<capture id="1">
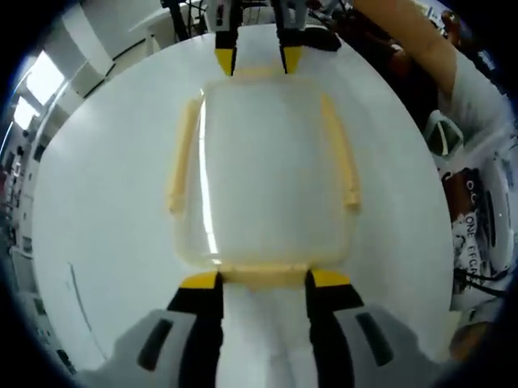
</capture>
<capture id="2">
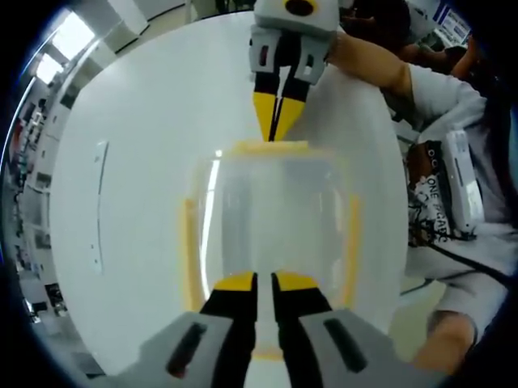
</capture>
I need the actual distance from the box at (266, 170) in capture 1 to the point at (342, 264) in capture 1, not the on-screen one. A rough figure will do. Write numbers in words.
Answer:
ten centimetres
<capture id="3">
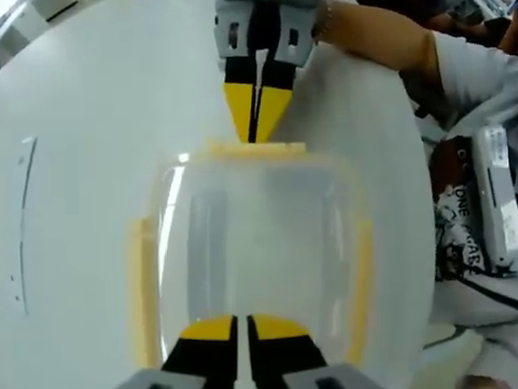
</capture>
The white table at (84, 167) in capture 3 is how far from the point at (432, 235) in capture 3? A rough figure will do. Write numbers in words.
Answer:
forty-two centimetres
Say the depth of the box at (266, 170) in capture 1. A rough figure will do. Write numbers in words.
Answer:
fourteen centimetres
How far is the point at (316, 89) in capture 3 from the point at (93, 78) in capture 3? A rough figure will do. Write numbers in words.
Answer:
thirty-two centimetres
